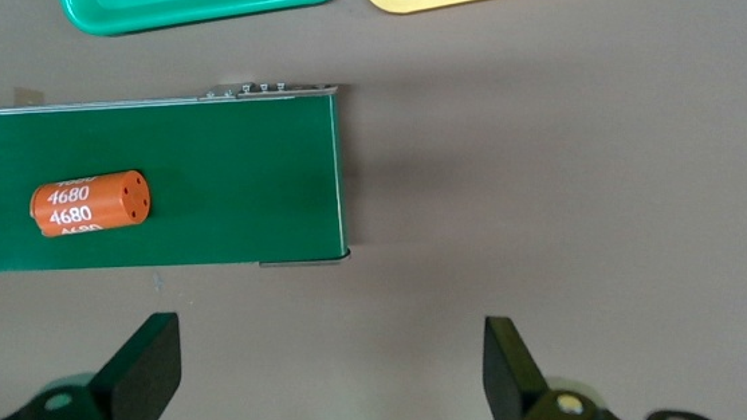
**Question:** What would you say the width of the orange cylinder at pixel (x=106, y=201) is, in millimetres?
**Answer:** 45

